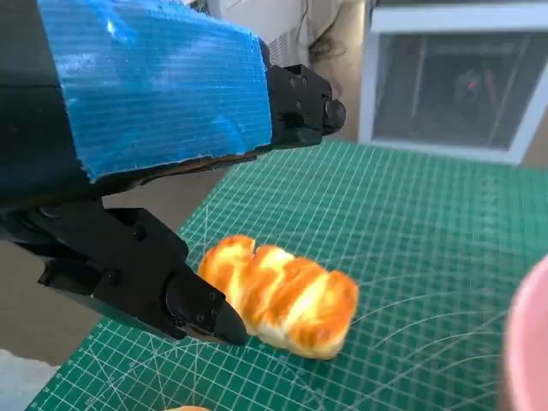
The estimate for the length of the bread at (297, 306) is 107 mm.
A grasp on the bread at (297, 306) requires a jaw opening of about 57 mm.
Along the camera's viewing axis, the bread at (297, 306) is 197 mm out.
